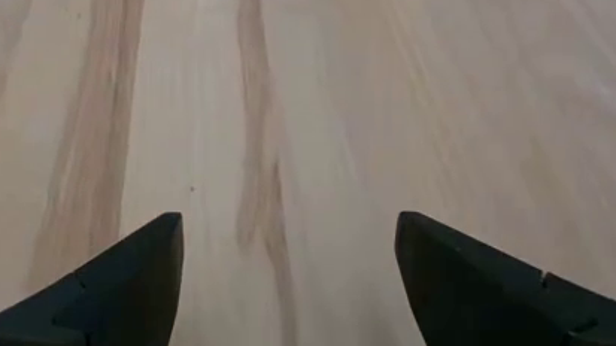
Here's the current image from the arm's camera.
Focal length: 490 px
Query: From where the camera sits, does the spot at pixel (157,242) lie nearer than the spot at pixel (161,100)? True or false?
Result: True.
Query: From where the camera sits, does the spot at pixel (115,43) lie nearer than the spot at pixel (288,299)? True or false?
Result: False.
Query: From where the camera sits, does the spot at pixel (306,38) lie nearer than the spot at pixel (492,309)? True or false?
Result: False.
